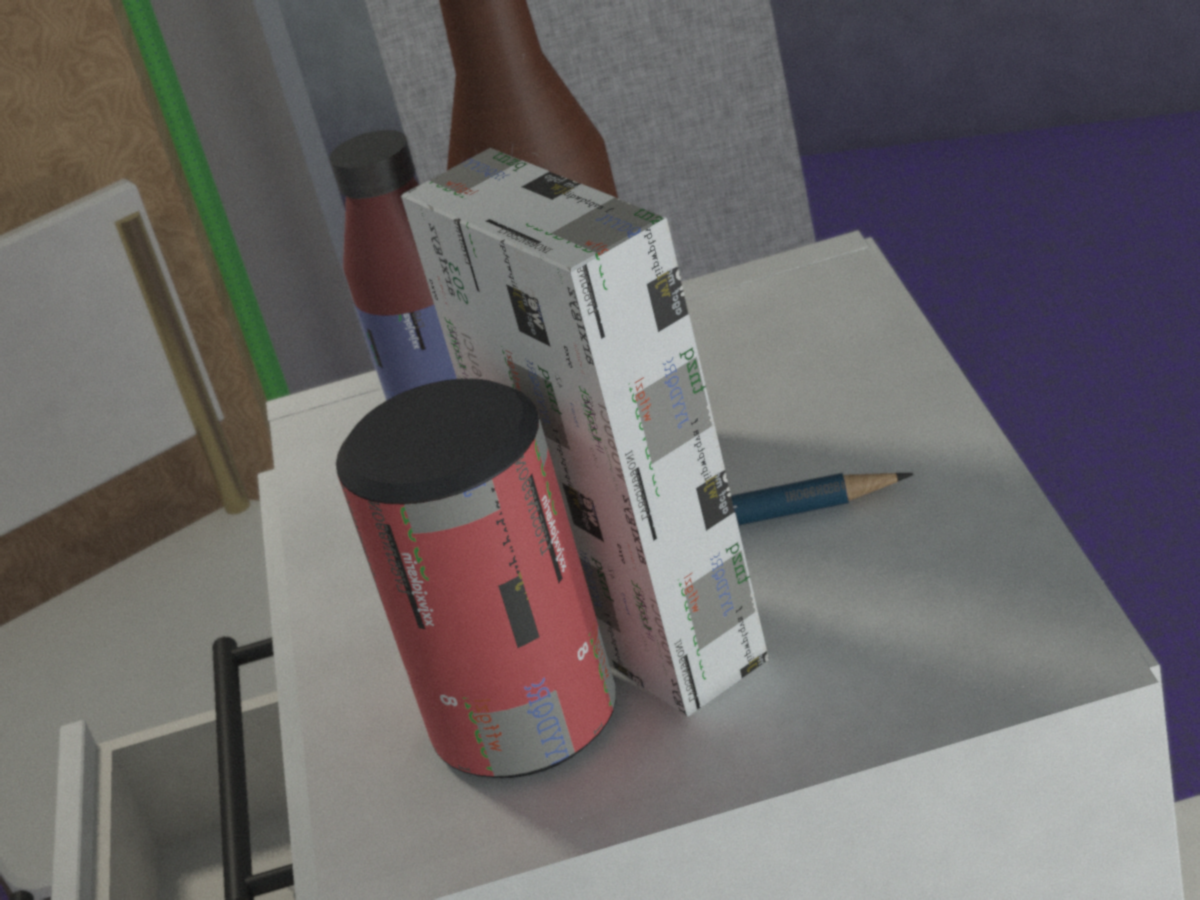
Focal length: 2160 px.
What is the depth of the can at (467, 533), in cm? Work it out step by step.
Real size ≈ 13.3 cm
Edge pixels: (418, 386), (546, 769)
Size in the image = √((546 - 418)² + (769 - 386)²) = 404 px
Distance = focal length × real size / size in the image = 2160 × 13.3 / 404 = 71.1 cm
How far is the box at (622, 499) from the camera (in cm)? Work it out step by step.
Real size ≈ 19.3 cm
Edge pixels: (519, 160), (689, 715)
Size in the image = √((689 - 519)² + (715 - 160)²) = 580 px
Distance = focal length × real size / size in the image = 2160 × 19.3 / 580 = 71.9 cm
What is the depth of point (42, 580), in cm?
251.4
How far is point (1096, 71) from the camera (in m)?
3.57
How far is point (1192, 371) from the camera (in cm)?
296.2
